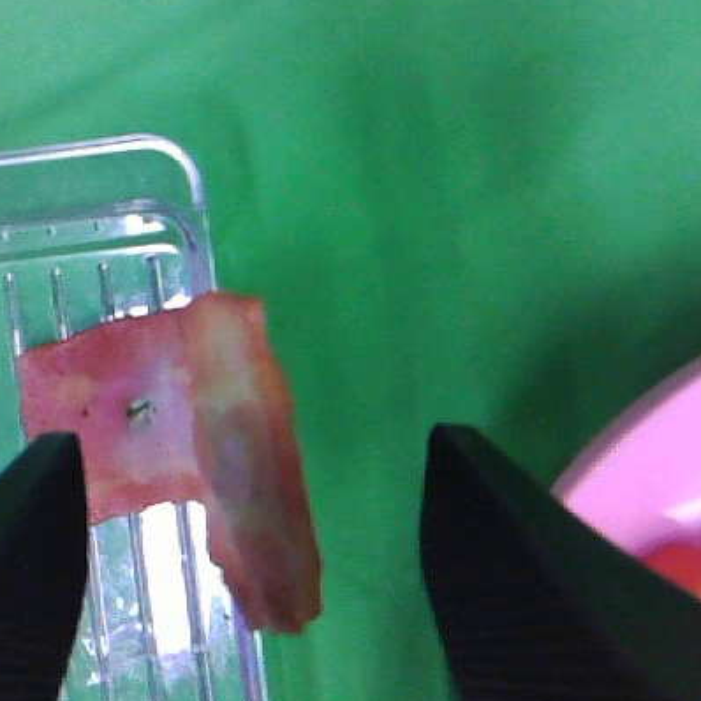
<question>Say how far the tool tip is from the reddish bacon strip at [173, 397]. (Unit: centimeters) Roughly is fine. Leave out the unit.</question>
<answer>8</answer>
